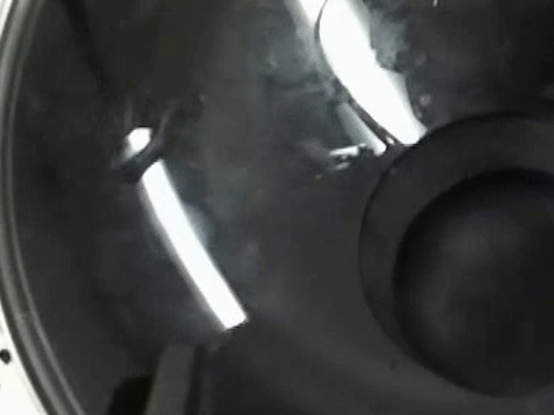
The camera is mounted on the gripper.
How far back from the lens is the round black knob at (520, 282) (metres)? Use a full sentence.
Answer:
The camera sees the round black knob at (520, 282) at a depth of 0.176 meters.
Which one is more distant from the lens: the point at (241, 44) or the point at (513, 155)? Use a full sentence.
Answer:
Measured from the camera, the farther of the point at (241, 44) and the point at (513, 155) is the point at (241, 44).
Which is closer: the point at (443, 166), the point at (222, 65)? Use a full sentence.
Answer:
Looking at the point at (443, 166) and the point at (222, 65), what sits nearer the lens is the point at (443, 166).
Relative to the camera, is the point at (294, 82) farther off than the point at (495, 191)?
Answer:
yep
